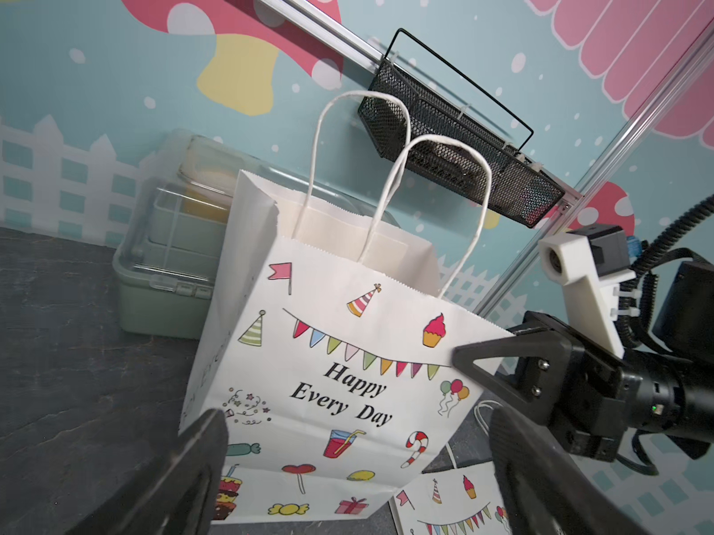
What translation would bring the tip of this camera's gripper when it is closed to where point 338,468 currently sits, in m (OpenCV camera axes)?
(-0.016, 0.122, 0.178)

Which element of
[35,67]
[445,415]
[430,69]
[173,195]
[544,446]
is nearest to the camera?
[544,446]

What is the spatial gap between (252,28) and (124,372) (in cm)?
45.1

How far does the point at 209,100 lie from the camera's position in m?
0.438

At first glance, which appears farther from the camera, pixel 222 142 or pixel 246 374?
pixel 222 142

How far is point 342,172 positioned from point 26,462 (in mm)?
526

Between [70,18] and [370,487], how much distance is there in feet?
1.981

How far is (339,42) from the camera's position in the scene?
42.5 cm

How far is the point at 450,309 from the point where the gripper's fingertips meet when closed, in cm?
13.7

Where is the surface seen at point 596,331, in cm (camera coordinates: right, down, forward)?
(17.7, 4.4, 22.5)

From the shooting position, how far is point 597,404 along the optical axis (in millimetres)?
208

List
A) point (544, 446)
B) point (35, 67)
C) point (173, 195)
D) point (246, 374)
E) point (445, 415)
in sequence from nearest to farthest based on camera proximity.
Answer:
point (544, 446)
point (246, 374)
point (445, 415)
point (173, 195)
point (35, 67)

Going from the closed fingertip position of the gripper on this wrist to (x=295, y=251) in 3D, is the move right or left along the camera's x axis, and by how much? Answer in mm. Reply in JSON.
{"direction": "left", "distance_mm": 34}

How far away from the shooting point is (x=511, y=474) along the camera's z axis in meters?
0.087

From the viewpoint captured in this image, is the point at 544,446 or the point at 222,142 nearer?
the point at 544,446

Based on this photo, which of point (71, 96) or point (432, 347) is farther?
point (71, 96)

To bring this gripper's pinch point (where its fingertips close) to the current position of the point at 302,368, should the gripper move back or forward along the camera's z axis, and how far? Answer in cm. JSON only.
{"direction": "forward", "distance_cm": 10.9}

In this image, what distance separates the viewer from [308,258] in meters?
0.174

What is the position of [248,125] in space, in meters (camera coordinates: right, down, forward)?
(-0.174, -0.215, 0.474)

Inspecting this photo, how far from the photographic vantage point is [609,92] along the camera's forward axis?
0.667m

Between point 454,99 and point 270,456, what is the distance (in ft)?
1.968

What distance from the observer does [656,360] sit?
22.1 cm

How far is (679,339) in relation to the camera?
217 mm

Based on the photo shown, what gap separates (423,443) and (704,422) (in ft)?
0.638

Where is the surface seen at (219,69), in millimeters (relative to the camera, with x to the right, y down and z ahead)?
(-198, -268, 421)

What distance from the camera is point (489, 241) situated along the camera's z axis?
82.3cm

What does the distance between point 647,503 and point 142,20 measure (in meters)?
1.153
